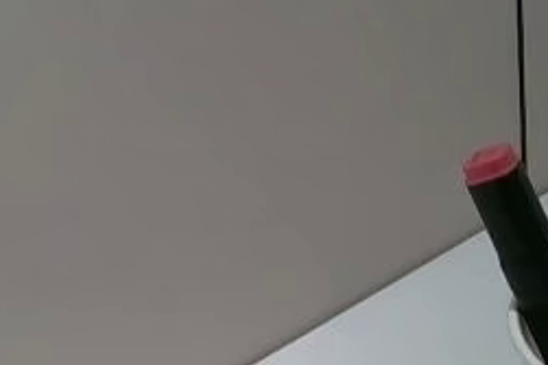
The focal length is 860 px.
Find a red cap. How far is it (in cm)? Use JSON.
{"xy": [494, 162], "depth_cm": 21.9}
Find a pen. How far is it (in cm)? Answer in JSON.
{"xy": [538, 272], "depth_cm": 23.0}
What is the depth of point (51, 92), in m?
0.33
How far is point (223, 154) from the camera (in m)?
0.38
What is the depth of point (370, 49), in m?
0.41
